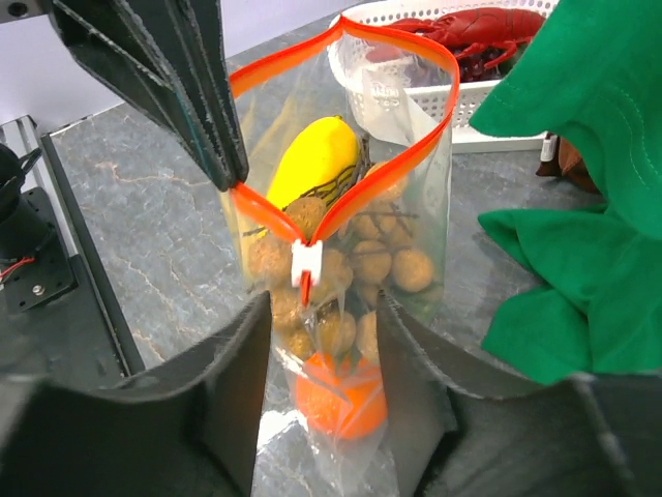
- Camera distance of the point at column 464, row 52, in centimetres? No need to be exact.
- approximately 52 centimetres
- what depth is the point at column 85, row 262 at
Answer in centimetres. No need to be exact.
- approximately 47 centimetres
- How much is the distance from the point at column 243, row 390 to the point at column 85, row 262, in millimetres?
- approximately 460 millimetres
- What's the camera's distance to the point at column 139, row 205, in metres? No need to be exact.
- approximately 0.52 metres
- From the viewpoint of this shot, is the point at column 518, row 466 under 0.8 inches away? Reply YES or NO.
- NO
